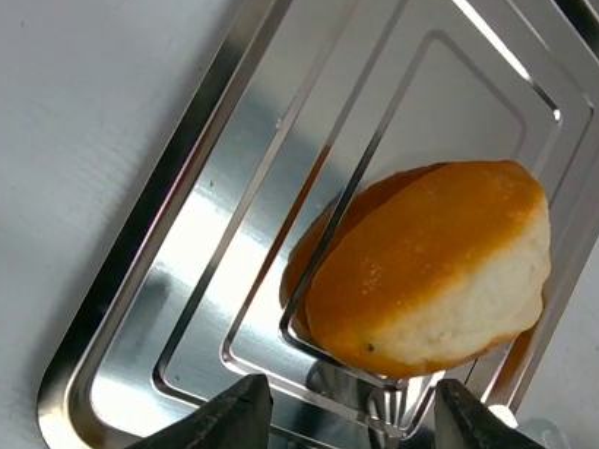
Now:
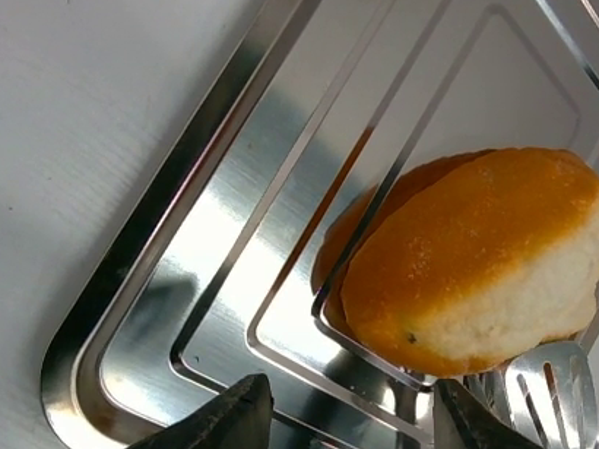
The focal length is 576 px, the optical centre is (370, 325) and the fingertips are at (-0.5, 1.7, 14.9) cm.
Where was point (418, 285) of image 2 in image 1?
[372, 300]
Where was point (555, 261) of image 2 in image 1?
[496, 270]
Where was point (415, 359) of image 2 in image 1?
[375, 364]
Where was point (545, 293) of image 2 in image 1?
[489, 299]
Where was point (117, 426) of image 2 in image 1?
[108, 442]
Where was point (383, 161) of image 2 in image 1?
[339, 182]
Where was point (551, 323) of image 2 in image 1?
[498, 325]
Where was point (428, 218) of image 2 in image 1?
[378, 238]
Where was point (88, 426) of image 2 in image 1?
[81, 443]
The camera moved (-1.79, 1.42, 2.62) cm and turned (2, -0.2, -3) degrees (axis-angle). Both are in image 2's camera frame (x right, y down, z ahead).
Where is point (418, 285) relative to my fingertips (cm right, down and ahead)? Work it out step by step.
Same point in image 1: (372, 300)
Lens distortion: small
Without the rotation = (372, 300) rotated by (-2, 0.2, 3) degrees = (375, 320)
Parallax in x = 375 - 418 = -43 px
Pixels from centre = 375 - 370 = 5 px
Depth = (focal length * move right - pixels from centre * move ahead) / parallax = (576 * (-1.79) - 5 * 2.62) / (-43) = (-1031.04 - 13.1) / (-43) = -1044.14 / (-43) = 24.3 cm
Right of the camera = (x - centre x) * depth / focal length = (418 - 370) * 24.3 / 576 = 2.0 cm
Down from the camera = (y - centre y) * depth / focal length = (285 - 325) * 24.3 / 576 = -1.7 cm
Offset = (right, down, depth) - fingertips = (2.0, -1.7, 24.3) - (-0.5, 1.7, 14.9) = (2.5, -3.4, 9.4) cm
Would closing now pinch that exact spot? no
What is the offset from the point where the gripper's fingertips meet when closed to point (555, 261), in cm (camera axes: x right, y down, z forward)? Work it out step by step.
Same point in image 1: (496, 270)
Lens distortion: small
Without the rotation = (496, 270) rotated by (-2, 0.2, 3) degrees = (500, 297)
Parallax in x = 500 - 555 = -55 px
Pixels from centre = 500 - 370 = 130 px
Depth = (focal length * move right - pixels from centre * move ahead) / parallax = (576 * (-1.79) - 130 * 2.62) / (-55) = (-1031.04 - 340.6) / (-55) = -1371.64 / (-55) = 24.9 cm
Right of the camera = (x - centre x) * depth / focal length = (555 - 370) * 24.9 / 576 = 8.0 cm
Down from the camera = (y - centre y) * depth / focal length = (261 - 325) * 24.9 / 576 = -2.8 cm
Offset = (right, down, depth) - fingertips = (8.0, -2.8, 24.9) - (-0.5, 1.7, 14.9) = (8.5, -4.5, 10.0) cm
Would closing now pinch that exact spot? no
